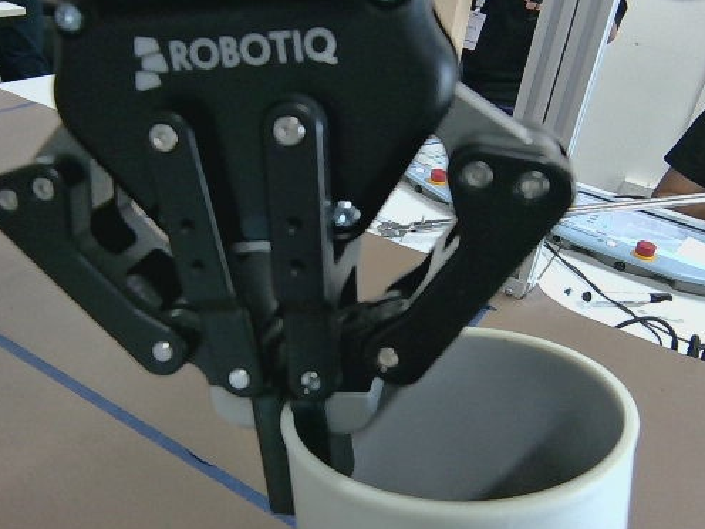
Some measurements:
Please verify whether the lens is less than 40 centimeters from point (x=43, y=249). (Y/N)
Y
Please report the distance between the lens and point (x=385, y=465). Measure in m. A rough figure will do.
0.21 meters
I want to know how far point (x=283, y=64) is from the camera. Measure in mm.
131 millimeters
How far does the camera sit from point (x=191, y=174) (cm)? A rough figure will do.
14 centimeters
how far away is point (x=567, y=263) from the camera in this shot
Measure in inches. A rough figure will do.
41 inches
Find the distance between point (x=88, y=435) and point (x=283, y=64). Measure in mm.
428 millimeters
